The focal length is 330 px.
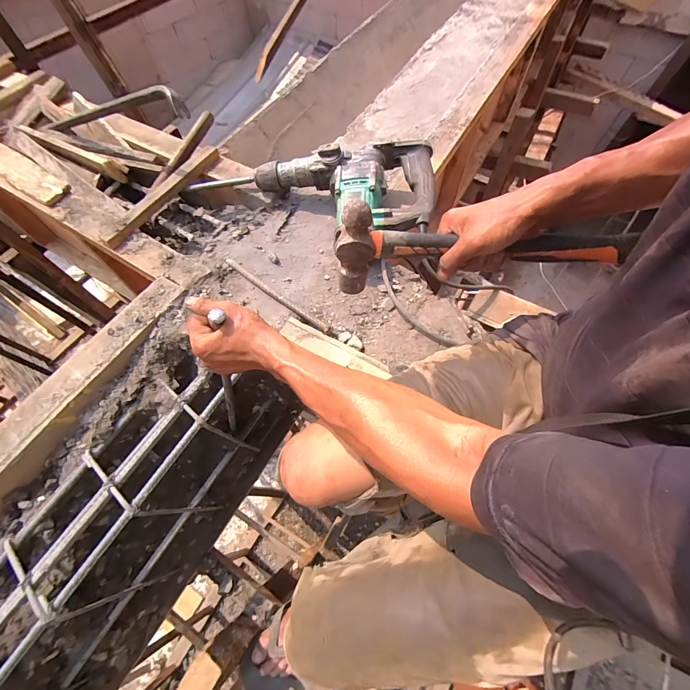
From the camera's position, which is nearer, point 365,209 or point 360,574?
point 365,209

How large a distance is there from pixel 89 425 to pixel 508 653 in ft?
2.097

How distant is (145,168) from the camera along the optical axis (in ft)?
2.502

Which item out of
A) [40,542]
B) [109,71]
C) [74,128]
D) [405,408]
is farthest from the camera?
[109,71]

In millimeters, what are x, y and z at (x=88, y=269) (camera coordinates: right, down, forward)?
(-860, -253, 1104)

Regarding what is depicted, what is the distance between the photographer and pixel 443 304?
61.1 cm

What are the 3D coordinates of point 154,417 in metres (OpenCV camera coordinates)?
(-0.346, 0.132, 0.599)

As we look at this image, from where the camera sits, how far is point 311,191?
72.6cm

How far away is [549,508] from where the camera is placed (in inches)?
6.55

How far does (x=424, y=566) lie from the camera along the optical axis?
14.37 inches

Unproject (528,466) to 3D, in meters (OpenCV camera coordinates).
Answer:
(0.103, 0.068, 0.185)

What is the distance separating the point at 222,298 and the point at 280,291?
0.110 m

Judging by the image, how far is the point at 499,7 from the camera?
1.103 meters

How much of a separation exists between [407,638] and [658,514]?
30.7 centimetres

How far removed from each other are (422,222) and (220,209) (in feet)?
1.635

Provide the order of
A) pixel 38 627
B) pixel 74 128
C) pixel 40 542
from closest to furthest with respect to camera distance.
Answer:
1. pixel 38 627
2. pixel 40 542
3. pixel 74 128

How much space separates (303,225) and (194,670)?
0.802 m

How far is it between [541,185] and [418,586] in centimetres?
44.0

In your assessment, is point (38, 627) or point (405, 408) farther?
point (38, 627)

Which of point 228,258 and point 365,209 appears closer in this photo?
point 365,209

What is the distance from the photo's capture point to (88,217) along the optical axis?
0.709 m

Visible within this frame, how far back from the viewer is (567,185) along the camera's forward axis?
0.330 meters

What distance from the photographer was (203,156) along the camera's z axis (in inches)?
29.85
